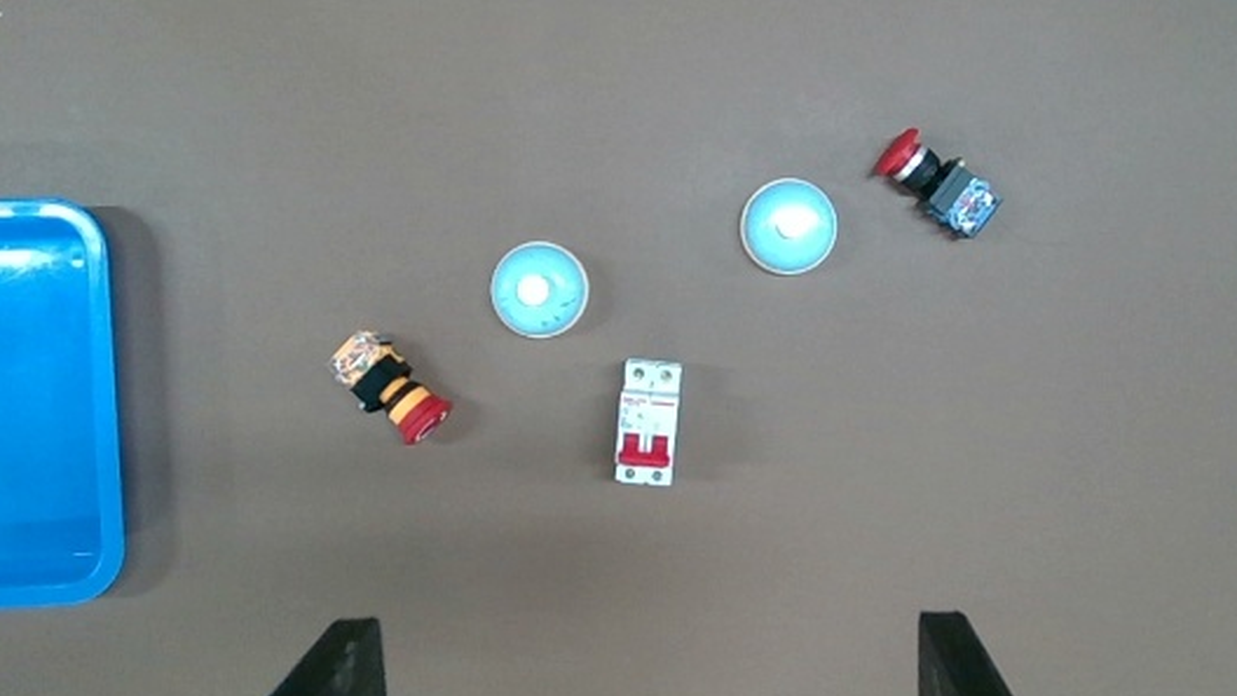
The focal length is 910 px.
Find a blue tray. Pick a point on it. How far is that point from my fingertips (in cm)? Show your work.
Where the fingertips would meet: pixel (650, 631), depth ≈ 16.4 cm
Blue tray: pixel (36, 420), depth ≈ 60.5 cm
Forward = object depth - fingertip depth = 60.5 - 16.4 = 44.1 cm
Right of the fingertips ≈ -44.4 cm
Down from the fingertips ≈ 2.1 cm
Distance = √(forward² + right² + down²) = √(44.1² + (-44.4)² + 2.1²) = 62.6 cm
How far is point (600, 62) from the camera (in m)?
0.613
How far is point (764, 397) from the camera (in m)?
0.621
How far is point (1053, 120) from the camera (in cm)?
62.0
